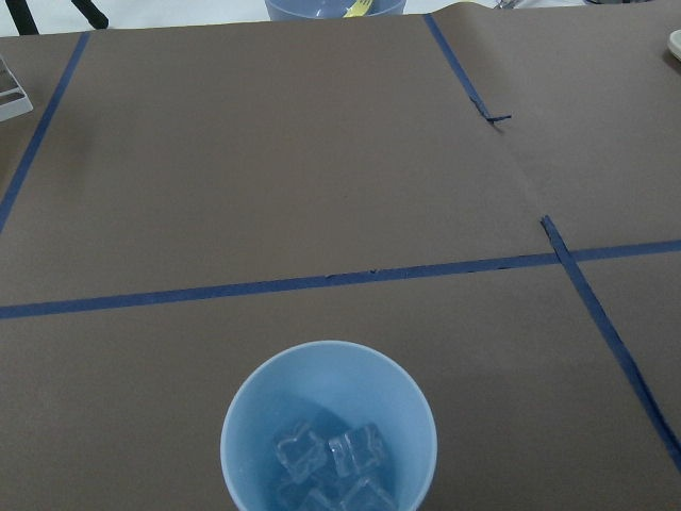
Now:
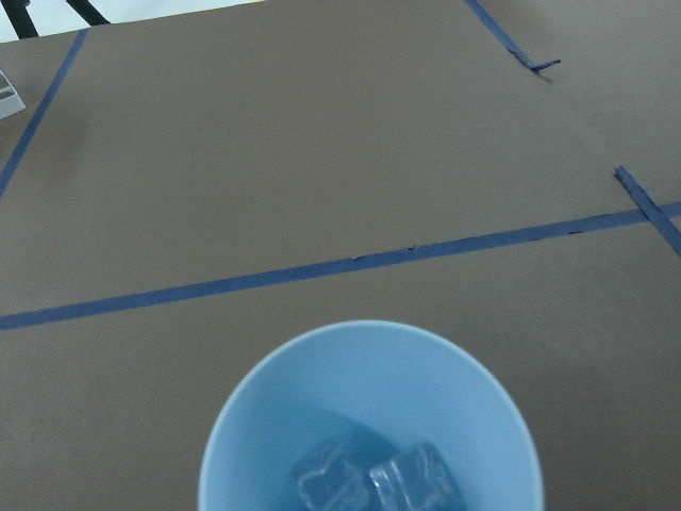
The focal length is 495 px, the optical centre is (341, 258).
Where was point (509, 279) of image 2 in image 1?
[447, 302]
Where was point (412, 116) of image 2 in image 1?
[383, 153]
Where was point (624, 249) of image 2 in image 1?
[537, 284]
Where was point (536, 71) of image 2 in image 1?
[491, 122]
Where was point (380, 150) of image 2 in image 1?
[354, 182]
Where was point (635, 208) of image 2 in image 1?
[552, 251]
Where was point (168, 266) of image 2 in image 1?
[171, 271]
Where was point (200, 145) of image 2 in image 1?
[198, 162]
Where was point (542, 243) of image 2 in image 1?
[476, 274]
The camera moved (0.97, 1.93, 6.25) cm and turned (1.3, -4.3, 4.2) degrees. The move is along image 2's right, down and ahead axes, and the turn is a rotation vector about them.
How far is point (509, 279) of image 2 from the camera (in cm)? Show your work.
In image 1: (447, 302)
Lens distortion: small
With the camera's turn undone = (447, 302) rotated by (-1.3, 4.3, -4.2) degrees = (490, 305)
Parallax in y = 305 - 279 = 26 px
Pixels from centre = 305 - 258 = 47 px
Depth = (focal length × move down - pixels from centre × move ahead) / parallax = (495 × 1.93 - 47 × 6.25) / 26 = (955.35 - 293.75) / 26 = 661.6 / 26 = 25.4 cm
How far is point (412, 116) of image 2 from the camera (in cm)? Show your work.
In image 1: (383, 153)
Lens distortion: small
With the camera's turn undone = (383, 153) rotated by (-1.3, 4.3, -4.2) degrees = (413, 160)
Parallax in y = 160 - 116 = 44 px
Pixels from centre = 160 - 258 = -98 px
Depth = (focal length × move down - pixels from centre × move ahead) / parallax = (495 × 1.93 - (-98) × 6.25) / 44 = (955.35 - (-612.5)) / 44 = 1567.85 / 44 = 35.6 cm
